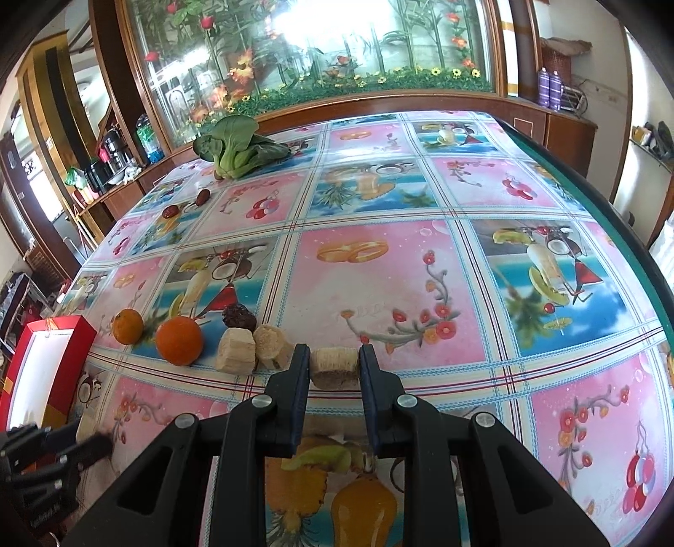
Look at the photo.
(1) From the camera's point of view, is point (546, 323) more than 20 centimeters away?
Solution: No.
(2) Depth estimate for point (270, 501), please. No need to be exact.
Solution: 9 centimeters.
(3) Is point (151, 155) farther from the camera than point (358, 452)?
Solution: Yes.
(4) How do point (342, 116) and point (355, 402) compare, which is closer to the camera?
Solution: Point (355, 402).
